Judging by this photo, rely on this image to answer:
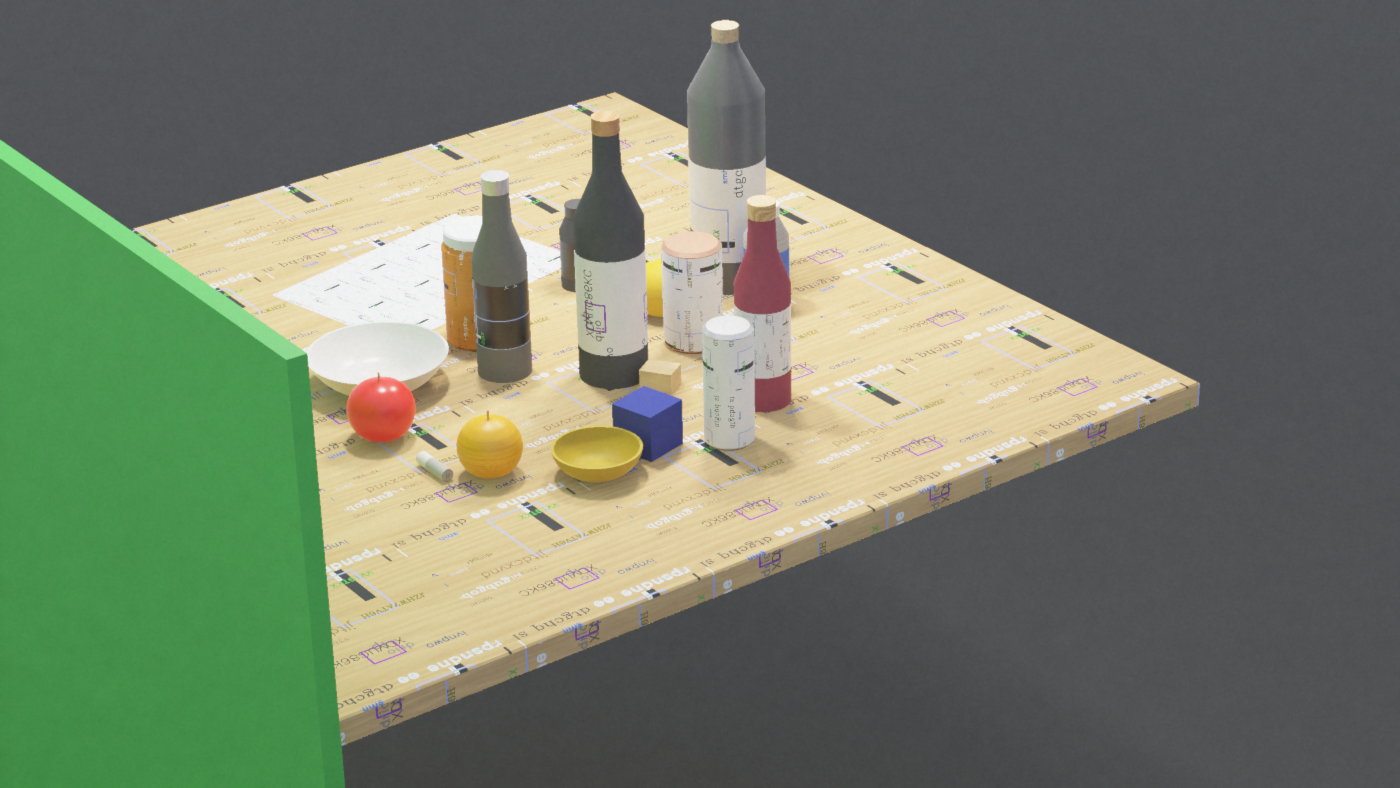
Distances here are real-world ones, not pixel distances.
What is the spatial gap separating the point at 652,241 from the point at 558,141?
1.122ft

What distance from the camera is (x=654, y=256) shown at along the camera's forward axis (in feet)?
11.740

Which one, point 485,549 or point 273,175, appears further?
point 273,175

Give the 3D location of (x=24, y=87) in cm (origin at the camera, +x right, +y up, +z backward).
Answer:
(-141.1, 64.0, -633.7)

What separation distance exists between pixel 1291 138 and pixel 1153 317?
2.895 feet

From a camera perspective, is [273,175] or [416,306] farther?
[273,175]

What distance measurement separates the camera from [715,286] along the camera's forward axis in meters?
3.317

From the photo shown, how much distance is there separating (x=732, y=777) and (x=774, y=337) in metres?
1.023

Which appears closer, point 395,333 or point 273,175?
point 395,333

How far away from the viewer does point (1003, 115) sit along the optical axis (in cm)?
609.7

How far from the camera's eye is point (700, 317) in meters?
3.322

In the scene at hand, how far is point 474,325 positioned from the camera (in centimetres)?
333.9

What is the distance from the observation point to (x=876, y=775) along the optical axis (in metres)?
4.028

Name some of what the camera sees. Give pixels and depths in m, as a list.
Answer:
- battery (434, 466): 3.099 m
- bowl (377, 352): 3.336 m

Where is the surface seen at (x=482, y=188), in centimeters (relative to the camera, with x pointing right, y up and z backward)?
(-23.0, 21.8, -321.1)

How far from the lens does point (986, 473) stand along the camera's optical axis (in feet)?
10.196

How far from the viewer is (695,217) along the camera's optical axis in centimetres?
345.8

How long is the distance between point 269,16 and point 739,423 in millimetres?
3803
